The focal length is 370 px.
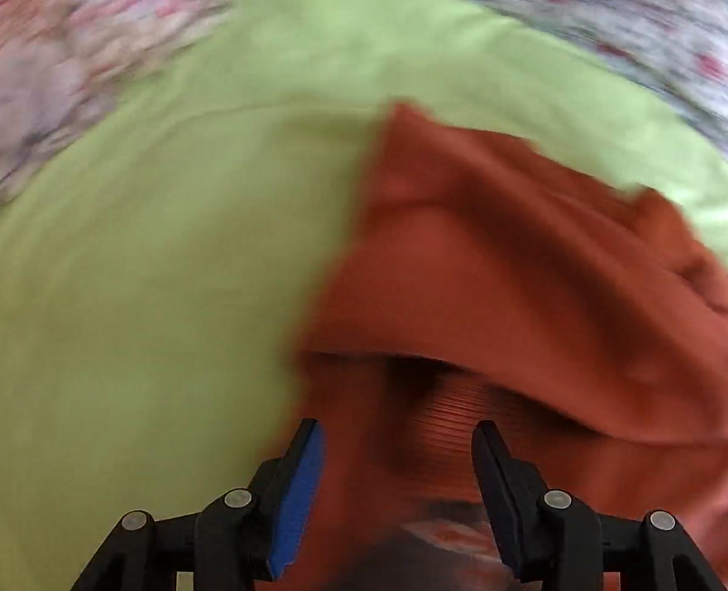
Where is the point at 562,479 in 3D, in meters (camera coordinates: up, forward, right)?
(-0.082, 0.134, 0.089)

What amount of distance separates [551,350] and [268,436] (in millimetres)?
130

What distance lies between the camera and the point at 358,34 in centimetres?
26.5

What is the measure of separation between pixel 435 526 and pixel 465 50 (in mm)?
352

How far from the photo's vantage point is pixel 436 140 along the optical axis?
192 mm

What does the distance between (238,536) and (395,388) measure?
9.7cm

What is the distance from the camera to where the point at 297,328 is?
0.171 m

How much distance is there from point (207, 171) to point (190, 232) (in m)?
0.050

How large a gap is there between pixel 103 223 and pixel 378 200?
0.557 feet

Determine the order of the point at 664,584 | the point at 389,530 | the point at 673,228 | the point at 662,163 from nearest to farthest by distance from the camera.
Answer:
the point at 664,584, the point at 389,530, the point at 673,228, the point at 662,163

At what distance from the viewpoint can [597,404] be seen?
14.1cm

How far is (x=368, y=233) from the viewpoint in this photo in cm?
18.3

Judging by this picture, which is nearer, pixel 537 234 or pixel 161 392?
pixel 161 392

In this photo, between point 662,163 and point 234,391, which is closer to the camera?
point 234,391

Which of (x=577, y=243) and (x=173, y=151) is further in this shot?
(x=173, y=151)

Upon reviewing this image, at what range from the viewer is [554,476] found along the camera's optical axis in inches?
5.34

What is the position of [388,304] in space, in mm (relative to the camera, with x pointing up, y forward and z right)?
(-4, 150, 10)

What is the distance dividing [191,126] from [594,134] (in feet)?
1.095

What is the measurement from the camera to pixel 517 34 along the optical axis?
0.264 meters

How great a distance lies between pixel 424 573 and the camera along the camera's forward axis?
120 mm

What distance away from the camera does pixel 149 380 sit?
0.149 m

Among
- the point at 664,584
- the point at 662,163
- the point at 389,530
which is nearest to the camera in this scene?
the point at 664,584

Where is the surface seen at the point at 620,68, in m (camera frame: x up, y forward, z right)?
(0.244, 0.259, 0.251)
